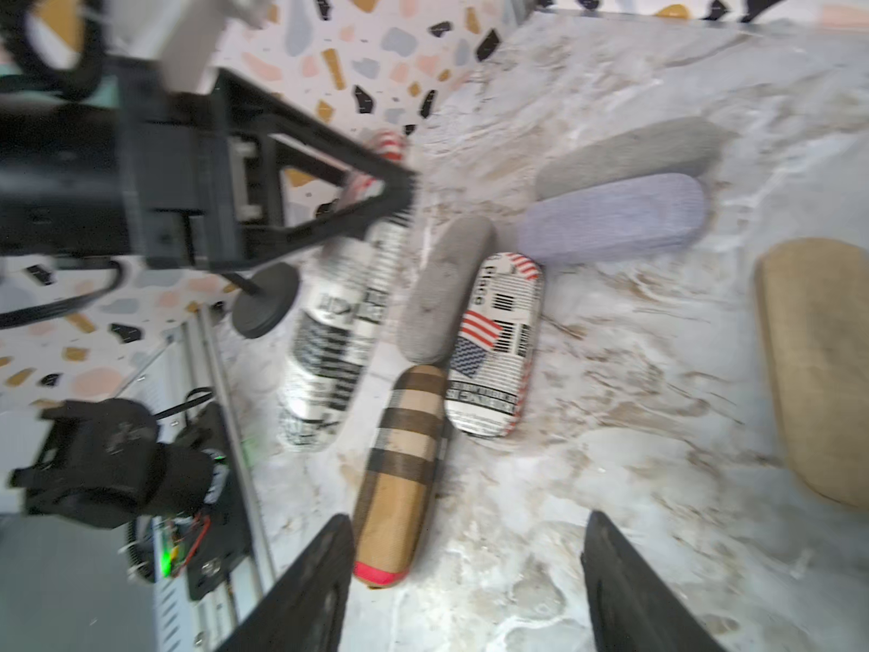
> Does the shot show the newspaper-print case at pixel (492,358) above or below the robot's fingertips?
above
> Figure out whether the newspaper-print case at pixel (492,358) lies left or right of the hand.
right
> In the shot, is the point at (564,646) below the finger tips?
yes
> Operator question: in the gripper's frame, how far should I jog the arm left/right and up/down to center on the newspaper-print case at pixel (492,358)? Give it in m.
right by 0.018, down by 0.072
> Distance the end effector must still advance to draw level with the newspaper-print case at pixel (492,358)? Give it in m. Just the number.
0.198
